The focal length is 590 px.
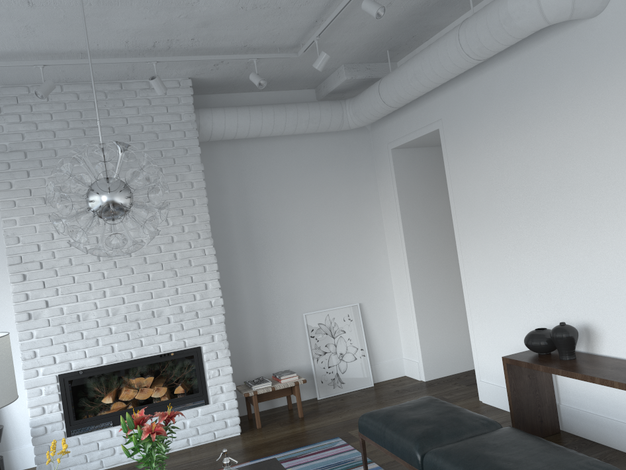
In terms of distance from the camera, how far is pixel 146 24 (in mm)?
3982

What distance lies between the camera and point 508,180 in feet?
14.5

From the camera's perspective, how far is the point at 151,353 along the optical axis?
5015 mm

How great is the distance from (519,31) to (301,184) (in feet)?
9.89

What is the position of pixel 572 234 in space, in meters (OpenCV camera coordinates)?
(1.73, 0.00, 3.90)

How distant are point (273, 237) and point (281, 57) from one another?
6.34 ft

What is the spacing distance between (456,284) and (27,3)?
184 inches

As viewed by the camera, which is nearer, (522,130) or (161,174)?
(161,174)

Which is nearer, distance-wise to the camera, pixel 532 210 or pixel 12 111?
pixel 532 210

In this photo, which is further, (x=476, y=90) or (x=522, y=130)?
(x=476, y=90)

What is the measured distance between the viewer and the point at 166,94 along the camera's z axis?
5.20 m

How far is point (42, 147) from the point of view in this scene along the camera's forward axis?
4.84 metres

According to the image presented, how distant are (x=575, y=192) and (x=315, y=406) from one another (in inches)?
128

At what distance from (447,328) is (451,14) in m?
3.18

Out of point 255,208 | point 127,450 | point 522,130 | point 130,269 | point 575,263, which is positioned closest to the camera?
point 127,450

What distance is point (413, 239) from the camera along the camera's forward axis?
6.13 m

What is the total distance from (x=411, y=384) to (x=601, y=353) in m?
2.52

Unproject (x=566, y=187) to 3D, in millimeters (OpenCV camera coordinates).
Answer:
(1687, -319, 3883)

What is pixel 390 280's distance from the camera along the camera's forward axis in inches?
254

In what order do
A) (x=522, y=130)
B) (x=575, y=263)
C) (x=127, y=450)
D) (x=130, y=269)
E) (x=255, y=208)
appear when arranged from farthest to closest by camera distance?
(x=255, y=208)
(x=130, y=269)
(x=522, y=130)
(x=575, y=263)
(x=127, y=450)

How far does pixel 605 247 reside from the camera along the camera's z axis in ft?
12.0

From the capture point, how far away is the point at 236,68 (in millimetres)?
5206

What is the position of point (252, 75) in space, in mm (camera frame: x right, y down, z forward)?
(-489, -1290, 4744)
